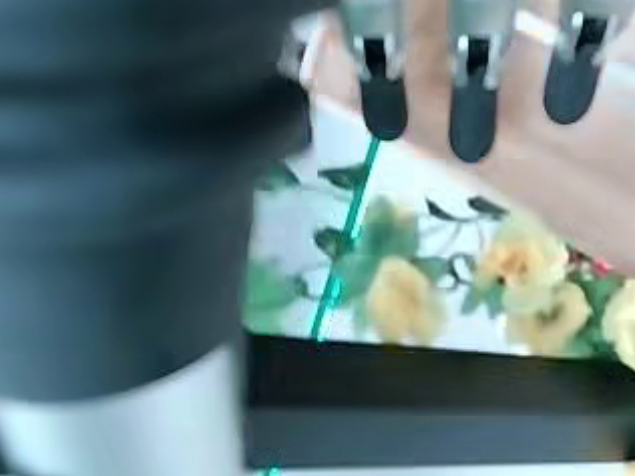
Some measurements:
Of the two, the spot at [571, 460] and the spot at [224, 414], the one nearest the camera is the spot at [224, 414].
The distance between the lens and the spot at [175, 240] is 68 mm.
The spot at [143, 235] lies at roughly 65 mm from the camera.
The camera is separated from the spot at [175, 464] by 82 mm.
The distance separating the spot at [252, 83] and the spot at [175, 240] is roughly 18 mm.
